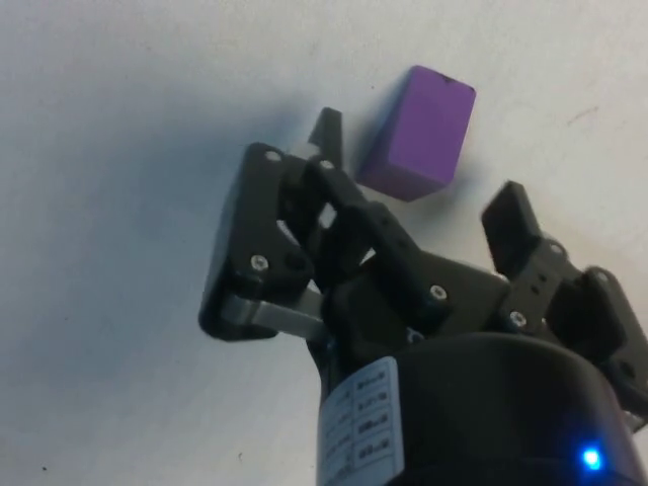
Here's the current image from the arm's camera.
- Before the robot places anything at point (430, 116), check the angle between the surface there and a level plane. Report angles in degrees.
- roughly 43 degrees
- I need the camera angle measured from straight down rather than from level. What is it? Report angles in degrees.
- roughly 36 degrees
